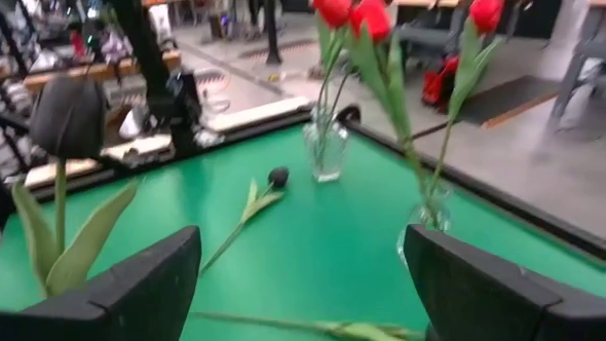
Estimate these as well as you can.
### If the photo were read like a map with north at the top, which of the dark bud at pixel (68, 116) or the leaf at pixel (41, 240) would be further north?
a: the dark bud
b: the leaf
a

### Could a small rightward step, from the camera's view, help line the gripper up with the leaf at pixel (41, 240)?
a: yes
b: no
b

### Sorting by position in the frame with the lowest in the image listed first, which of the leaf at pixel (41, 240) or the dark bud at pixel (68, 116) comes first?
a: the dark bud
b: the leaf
b

